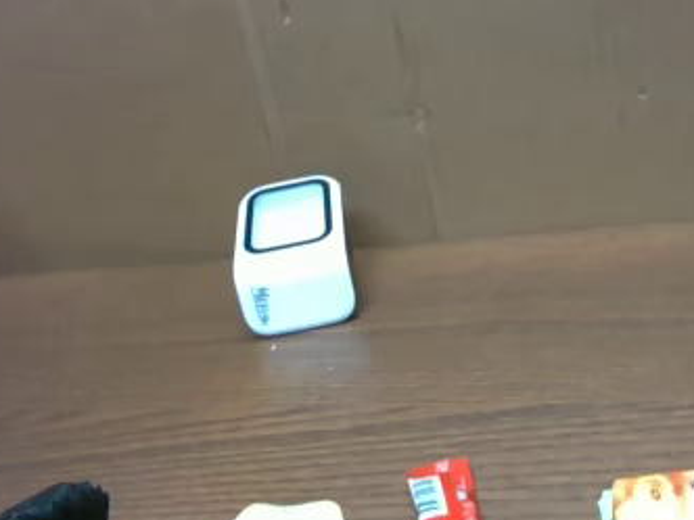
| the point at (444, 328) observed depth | 49.4 cm. |
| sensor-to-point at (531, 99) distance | 55.9 cm. |
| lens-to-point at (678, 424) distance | 34.2 cm. |
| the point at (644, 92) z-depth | 52.6 cm. |
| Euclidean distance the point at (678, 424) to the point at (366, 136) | 38.2 cm. |
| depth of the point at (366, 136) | 62.6 cm. |
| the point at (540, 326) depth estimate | 46.4 cm. |
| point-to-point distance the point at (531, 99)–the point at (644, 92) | 9.1 cm. |
